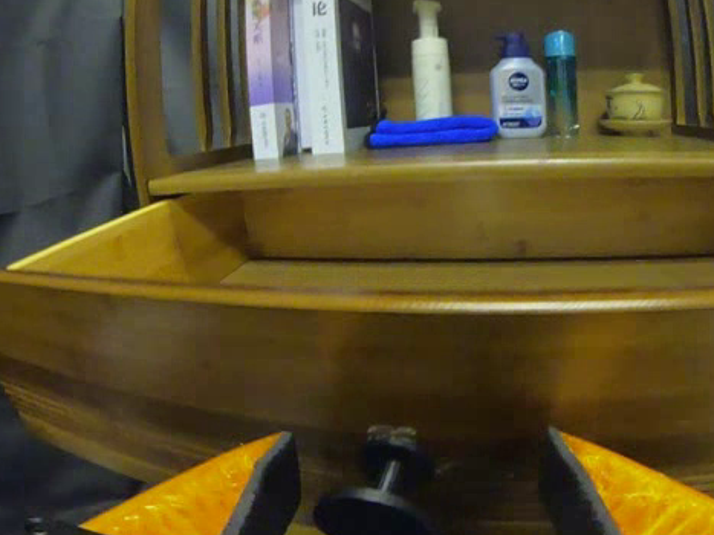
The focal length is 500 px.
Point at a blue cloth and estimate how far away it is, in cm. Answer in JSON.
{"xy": [467, 127], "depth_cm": 51.0}
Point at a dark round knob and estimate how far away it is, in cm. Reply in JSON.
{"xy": [392, 459], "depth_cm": 14.6}
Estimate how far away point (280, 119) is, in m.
0.494
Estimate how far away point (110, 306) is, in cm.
16.1
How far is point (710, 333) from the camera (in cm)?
12.5
